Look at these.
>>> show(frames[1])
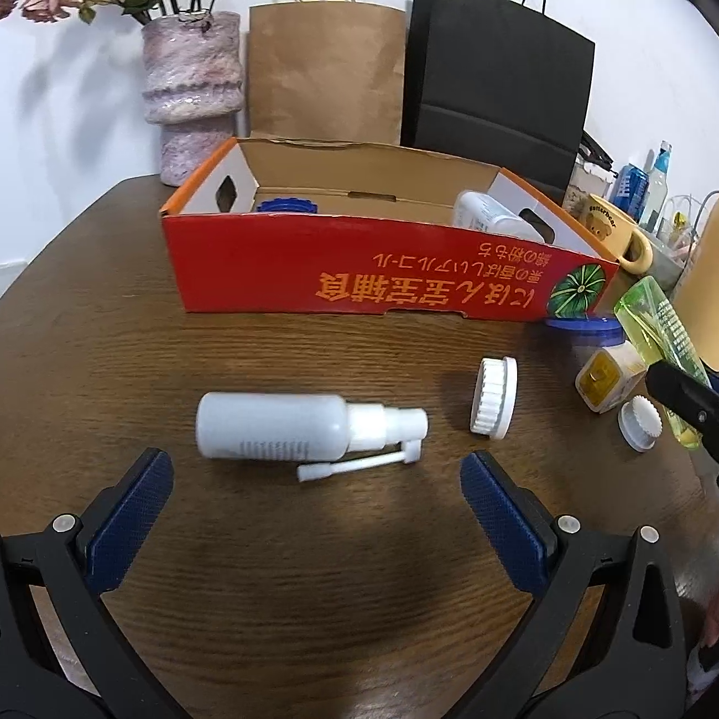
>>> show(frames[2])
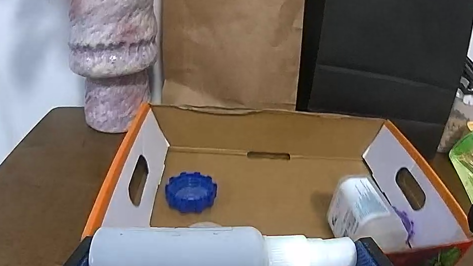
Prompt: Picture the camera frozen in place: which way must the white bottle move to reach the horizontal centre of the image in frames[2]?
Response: right

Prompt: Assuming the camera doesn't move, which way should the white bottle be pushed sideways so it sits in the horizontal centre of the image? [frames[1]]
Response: right

